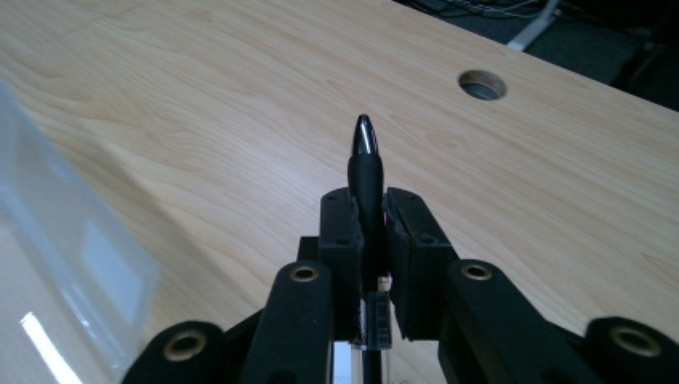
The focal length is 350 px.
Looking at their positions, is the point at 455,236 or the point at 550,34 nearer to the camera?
the point at 455,236

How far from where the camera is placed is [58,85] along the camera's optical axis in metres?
0.33

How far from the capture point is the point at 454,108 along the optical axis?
33.1cm

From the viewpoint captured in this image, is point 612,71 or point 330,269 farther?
point 612,71

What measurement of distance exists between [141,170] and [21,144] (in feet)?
0.35

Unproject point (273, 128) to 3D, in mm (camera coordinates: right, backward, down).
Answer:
(-58, -307, -55)

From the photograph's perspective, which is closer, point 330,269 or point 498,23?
point 330,269

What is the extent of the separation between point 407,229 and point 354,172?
2.6 centimetres

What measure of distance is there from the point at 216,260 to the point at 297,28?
0.950ft

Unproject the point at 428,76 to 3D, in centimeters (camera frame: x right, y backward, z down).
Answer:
(9.2, -35.8, -11.9)

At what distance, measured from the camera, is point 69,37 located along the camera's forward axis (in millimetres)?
374

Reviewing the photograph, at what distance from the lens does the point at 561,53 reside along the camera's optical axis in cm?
145.9

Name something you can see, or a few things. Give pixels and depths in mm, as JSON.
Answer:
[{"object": "pen", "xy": [367, 160], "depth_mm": 99}]

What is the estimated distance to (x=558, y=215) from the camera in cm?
26.7

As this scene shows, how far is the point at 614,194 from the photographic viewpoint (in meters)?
0.28

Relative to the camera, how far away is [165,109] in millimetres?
315

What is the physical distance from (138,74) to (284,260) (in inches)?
9.95

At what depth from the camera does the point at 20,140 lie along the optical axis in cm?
28.7
